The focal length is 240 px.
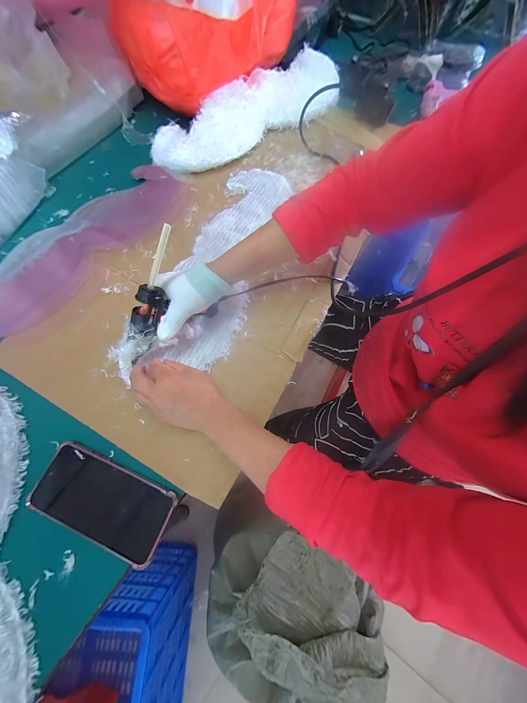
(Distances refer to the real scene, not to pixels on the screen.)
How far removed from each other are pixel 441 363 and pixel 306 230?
208mm

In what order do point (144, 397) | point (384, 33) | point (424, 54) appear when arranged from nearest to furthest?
point (144, 397) → point (424, 54) → point (384, 33)

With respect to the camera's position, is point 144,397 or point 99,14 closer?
point 144,397

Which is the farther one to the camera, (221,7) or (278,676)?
(278,676)

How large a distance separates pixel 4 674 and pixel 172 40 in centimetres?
93.6

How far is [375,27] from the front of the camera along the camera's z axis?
674 millimetres

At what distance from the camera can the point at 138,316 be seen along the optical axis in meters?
0.29

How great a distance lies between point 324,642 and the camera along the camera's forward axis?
55.8cm

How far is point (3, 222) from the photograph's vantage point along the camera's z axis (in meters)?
0.42

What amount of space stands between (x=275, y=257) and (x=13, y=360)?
1.338 ft

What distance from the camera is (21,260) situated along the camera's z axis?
0.45 m

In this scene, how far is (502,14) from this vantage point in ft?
2.11

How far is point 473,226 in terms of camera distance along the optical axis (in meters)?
0.19

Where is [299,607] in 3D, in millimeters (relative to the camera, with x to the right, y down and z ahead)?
(91, 643, 601)

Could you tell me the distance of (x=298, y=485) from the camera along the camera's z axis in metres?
0.21

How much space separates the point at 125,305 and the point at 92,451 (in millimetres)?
215

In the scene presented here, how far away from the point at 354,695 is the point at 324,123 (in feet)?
4.00

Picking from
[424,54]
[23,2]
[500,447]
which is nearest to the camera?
[500,447]

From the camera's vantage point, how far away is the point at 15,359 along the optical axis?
352mm

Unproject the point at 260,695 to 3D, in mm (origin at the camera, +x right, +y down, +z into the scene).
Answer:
(-9, 915, 637)

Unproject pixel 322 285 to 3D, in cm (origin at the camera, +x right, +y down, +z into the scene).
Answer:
(9.4, -10.6, 38.2)

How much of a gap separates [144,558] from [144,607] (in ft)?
1.82

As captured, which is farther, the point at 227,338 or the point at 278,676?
the point at 278,676
